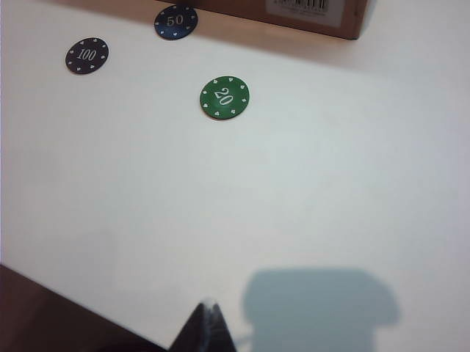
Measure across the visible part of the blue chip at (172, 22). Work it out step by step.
Real span ≈ 3.8 cm
Endpoints: (155, 22), (197, 22)
Span in the image = 197 - 155 = 42 px
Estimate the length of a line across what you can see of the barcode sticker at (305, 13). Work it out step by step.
Real span ≈ 5.8 cm
Endpoints: (269, 13), (342, 13)
Span in the image = 342 - 269 = 73 px
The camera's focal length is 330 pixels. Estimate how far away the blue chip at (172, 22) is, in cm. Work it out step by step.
Distance = focal length * real span / span in the image = 330 * 3.8 / 42 = 29.9 cm
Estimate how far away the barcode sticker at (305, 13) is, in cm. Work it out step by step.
Distance = focal length * real span / span in the image = 330 * 5.8 / 73 = 26.2 cm
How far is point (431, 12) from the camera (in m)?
0.265
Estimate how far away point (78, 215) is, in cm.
23.9
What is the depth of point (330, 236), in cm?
21.0
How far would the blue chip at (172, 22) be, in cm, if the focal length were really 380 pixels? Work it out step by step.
Distance = focal length * real span / span in the image = 380 * 3.8 / 42 = 34.4 cm
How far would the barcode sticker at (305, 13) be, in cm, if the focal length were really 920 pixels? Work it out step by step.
Distance = focal length * real span / span in the image = 920 * 5.8 / 73 = 73.1 cm
